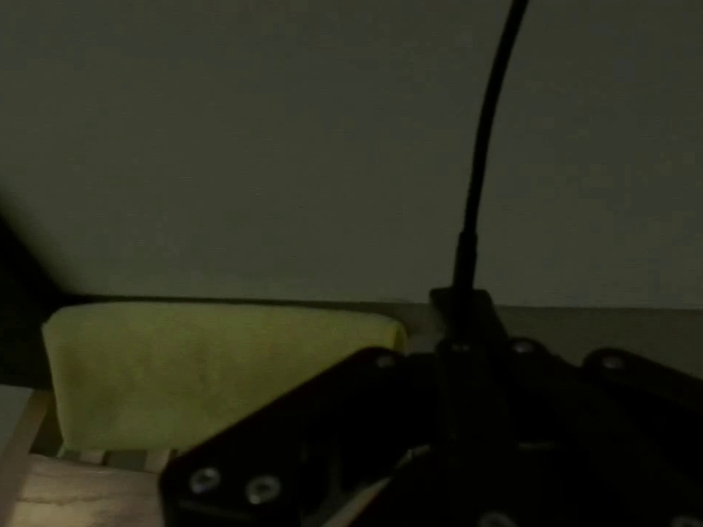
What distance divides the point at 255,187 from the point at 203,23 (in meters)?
0.07

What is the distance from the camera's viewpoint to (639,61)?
0.17 metres

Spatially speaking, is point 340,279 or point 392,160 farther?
point 340,279

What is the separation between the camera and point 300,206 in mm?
247

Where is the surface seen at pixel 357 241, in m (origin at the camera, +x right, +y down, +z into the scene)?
(0.003, -0.011, 0.255)

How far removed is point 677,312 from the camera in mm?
244

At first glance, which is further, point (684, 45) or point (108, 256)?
point (108, 256)

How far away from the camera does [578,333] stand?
267 mm

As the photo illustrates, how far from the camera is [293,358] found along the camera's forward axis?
0.29m

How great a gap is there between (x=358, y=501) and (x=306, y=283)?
18.0cm

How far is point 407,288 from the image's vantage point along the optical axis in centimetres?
27.1

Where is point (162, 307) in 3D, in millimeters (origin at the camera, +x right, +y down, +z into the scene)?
(-109, 25, 314)

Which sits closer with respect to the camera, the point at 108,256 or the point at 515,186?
the point at 515,186

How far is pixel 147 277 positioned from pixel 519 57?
0.761ft

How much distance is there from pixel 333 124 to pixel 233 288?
0.13 m

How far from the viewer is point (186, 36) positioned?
0.20m

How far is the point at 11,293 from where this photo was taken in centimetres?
33.3

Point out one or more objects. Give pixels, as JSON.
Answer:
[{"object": "folded yellow cloth", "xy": [191, 373]}, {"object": "charging cable", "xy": [481, 137]}]
